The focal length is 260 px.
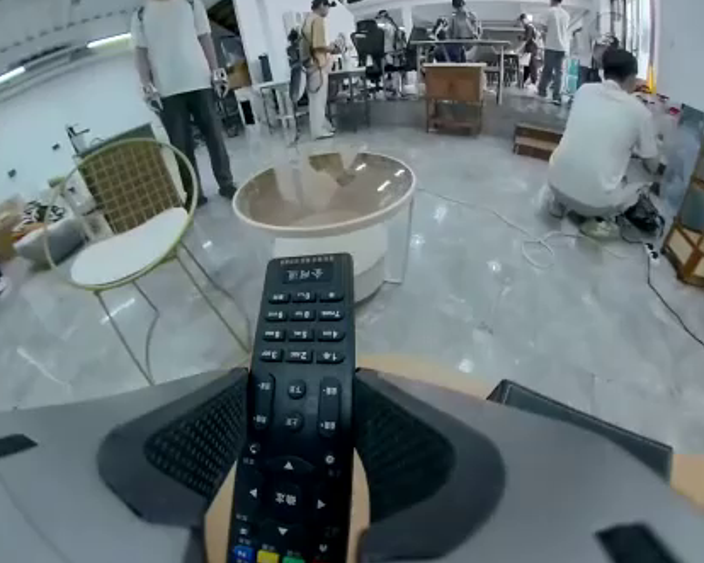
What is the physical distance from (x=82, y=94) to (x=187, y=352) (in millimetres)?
5889

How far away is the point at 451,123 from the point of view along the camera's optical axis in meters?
2.680

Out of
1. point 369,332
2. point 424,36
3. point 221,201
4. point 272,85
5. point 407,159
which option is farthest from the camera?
point 272,85

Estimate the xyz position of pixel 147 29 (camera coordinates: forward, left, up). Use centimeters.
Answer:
(84.5, 125.3, 159.1)

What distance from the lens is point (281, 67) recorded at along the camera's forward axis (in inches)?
137.92

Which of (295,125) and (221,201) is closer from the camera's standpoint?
(221,201)

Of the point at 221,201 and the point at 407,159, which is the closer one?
the point at 221,201

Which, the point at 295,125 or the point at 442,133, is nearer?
the point at 442,133

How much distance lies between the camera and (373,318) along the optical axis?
0.971 metres

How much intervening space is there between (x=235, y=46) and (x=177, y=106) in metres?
4.278

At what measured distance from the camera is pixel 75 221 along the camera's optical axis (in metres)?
1.435

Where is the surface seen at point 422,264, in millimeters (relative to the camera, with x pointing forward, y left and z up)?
(1165, -317, 72)

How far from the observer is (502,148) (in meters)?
2.260

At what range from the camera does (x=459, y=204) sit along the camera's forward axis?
152.4cm

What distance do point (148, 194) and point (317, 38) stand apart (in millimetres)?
2448

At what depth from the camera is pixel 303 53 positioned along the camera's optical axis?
2.220m

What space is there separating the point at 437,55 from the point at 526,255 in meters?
3.202

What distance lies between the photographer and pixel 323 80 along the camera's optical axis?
2497 millimetres

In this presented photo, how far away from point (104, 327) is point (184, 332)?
0.519m

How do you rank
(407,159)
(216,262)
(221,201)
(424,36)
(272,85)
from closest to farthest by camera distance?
1. (216,262)
2. (221,201)
3. (407,159)
4. (424,36)
5. (272,85)

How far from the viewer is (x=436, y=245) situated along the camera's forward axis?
4.115ft

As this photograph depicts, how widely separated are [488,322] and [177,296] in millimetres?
1354

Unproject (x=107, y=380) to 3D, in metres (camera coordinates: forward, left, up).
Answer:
(0.753, 0.953, -0.447)
